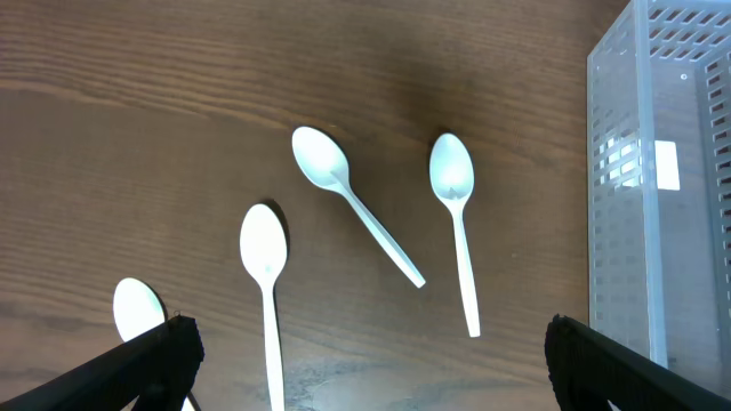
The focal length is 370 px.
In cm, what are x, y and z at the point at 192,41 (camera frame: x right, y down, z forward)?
(-17.3, -16.2, 36.1)

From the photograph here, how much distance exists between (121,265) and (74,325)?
59 millimetres

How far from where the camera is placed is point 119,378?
6.7cm

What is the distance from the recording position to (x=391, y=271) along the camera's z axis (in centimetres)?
31.1

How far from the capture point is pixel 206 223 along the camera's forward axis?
0.32m

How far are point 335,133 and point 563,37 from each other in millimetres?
243

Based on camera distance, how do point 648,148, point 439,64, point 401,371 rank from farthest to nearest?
point 439,64 > point 401,371 > point 648,148

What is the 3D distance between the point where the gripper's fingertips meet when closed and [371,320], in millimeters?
215

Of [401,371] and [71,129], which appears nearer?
[401,371]

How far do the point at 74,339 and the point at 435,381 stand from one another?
0.29 m

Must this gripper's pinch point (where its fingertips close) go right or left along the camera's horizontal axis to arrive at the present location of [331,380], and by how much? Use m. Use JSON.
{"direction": "left", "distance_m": 0.028}

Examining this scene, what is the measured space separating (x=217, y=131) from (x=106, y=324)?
7.35 inches

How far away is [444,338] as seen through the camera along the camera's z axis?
0.979 feet

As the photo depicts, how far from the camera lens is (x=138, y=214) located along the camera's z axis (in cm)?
32.3

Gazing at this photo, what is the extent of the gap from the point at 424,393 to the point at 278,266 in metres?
0.15

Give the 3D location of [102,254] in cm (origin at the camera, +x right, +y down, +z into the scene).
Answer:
(-22.8, 4.1, 31.5)

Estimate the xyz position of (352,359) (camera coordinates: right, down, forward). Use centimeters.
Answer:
(-1.3, 12.2, 29.6)

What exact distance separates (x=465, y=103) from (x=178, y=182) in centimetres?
27.0

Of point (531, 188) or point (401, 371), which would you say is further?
point (531, 188)

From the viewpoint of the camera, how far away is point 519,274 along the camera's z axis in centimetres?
30.9

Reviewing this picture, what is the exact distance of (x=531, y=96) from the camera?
34.5 centimetres

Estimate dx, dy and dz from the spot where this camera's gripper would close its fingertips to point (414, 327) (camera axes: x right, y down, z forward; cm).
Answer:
(3.8, 6.4, 20.5)

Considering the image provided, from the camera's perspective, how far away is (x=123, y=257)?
314 millimetres

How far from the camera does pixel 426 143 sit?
0.34 metres

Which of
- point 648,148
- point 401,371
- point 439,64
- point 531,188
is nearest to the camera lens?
point 648,148

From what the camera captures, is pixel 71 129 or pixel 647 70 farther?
pixel 71 129

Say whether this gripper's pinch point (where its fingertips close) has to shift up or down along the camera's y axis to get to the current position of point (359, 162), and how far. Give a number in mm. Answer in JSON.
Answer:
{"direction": "up", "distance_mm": 72}
